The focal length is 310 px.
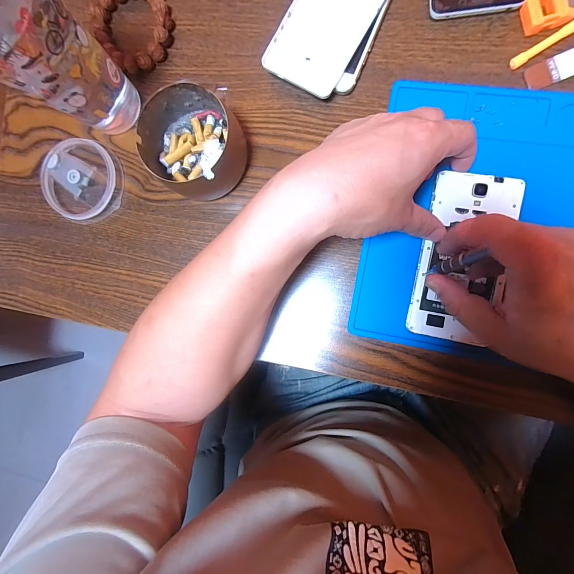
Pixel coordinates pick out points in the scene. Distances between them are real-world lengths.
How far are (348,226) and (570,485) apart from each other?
567mm

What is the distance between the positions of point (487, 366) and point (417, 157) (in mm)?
186

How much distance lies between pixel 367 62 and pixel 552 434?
0.590m

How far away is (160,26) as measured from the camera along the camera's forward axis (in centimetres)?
30.6

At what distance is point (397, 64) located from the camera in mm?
278

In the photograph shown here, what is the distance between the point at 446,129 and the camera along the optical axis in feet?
0.668

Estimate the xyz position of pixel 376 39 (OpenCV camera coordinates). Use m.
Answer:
(0.081, -0.222, 0.281)

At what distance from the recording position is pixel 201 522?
0.218 m

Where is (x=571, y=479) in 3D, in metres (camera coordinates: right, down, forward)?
(0.430, 0.291, 0.442)

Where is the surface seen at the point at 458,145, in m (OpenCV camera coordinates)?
(0.121, -0.098, 0.215)

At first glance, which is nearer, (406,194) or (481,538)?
(406,194)

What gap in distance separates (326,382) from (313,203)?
376mm

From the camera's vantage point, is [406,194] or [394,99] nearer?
[406,194]

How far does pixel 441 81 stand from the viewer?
0.889ft

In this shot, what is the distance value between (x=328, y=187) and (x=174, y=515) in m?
0.249

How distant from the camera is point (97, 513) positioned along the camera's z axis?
18.8 cm

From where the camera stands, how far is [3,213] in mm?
350

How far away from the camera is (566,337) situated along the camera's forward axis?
0.171 metres

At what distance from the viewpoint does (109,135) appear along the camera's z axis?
0.332 m

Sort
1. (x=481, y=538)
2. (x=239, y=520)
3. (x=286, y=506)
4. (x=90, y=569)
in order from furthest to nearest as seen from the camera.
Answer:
(x=481, y=538) → (x=286, y=506) → (x=239, y=520) → (x=90, y=569)

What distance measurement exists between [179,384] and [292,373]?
0.296 m

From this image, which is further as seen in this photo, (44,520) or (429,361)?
(429,361)

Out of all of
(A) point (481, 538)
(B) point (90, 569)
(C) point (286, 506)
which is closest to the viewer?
(B) point (90, 569)
